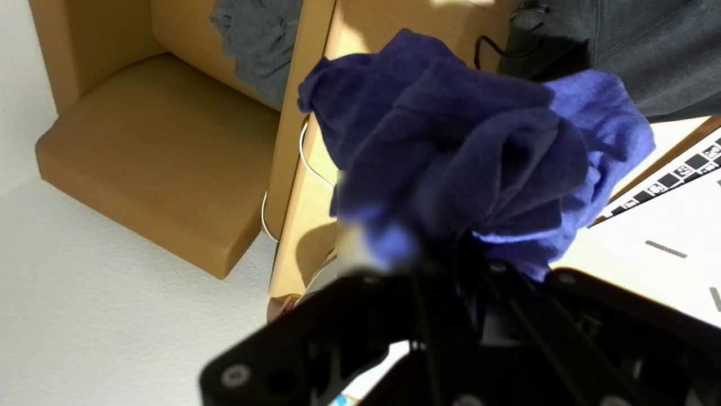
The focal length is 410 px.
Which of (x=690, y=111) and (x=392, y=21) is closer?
(x=690, y=111)

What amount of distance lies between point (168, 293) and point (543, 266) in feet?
3.69

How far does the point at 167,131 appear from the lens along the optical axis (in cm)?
110.0

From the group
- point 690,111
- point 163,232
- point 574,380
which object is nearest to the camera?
point 574,380

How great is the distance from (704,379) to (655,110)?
421 millimetres

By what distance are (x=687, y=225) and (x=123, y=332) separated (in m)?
1.17

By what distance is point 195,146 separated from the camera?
1.09 m

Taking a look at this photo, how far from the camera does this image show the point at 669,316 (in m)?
0.10

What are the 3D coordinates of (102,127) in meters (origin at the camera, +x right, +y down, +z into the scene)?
(-0.676, -0.200, 1.072)

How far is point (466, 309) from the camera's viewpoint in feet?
0.33

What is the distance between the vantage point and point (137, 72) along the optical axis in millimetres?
1178

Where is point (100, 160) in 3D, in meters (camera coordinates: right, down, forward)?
(-0.658, -0.109, 1.035)

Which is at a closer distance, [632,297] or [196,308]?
[632,297]

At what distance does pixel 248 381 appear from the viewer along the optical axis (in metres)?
0.08

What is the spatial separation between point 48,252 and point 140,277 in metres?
0.24

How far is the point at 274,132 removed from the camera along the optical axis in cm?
116.9

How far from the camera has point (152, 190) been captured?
1.02m
